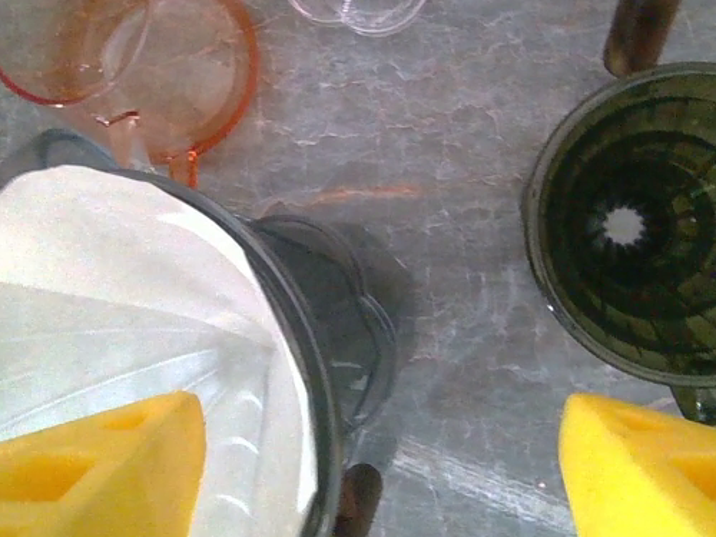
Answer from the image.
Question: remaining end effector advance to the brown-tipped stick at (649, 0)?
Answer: 14.3 cm

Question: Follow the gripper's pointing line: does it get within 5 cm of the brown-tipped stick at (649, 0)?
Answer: No

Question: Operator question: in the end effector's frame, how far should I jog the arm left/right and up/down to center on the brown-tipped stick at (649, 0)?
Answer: Right: 9.6 cm, up: 5.3 cm

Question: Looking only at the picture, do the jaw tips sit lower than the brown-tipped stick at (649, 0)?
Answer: Yes

